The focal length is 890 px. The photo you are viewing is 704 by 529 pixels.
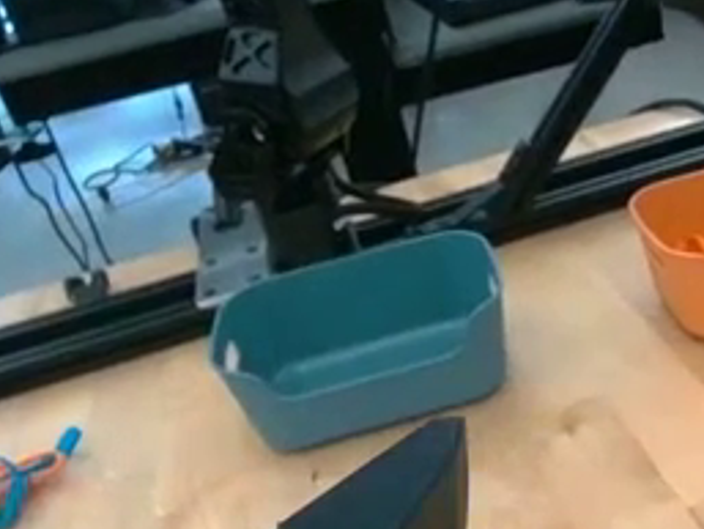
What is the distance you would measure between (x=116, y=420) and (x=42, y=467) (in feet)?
0.168

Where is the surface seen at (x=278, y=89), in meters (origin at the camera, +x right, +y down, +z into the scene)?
(-0.040, -0.103, 0.552)

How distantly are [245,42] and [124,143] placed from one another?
350.7 centimetres

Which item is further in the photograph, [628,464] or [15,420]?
[15,420]

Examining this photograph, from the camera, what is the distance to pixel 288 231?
0.612 meters

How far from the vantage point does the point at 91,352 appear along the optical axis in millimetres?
629

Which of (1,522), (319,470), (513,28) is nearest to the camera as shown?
(319,470)

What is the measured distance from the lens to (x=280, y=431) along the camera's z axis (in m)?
0.467

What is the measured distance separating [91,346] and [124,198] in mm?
3008

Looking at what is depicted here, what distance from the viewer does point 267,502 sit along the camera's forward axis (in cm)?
44.8

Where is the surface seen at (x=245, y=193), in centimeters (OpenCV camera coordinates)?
(-6.4, -4.5, 59.8)

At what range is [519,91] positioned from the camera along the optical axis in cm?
94.8

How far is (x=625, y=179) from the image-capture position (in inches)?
24.65

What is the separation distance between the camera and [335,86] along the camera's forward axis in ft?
1.930

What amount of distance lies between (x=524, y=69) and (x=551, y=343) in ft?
1.684

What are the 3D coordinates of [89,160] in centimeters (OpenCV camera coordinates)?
(-102.6, -41.3, 391.0)

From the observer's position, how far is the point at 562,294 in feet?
1.776

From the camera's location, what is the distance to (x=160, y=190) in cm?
354.8

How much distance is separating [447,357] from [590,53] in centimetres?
26.3

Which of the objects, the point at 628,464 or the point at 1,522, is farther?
the point at 1,522

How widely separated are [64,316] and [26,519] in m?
0.203

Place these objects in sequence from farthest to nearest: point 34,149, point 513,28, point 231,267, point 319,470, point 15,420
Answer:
point 34,149 → point 513,28 → point 231,267 → point 15,420 → point 319,470

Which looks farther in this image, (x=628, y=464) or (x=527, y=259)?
(x=527, y=259)
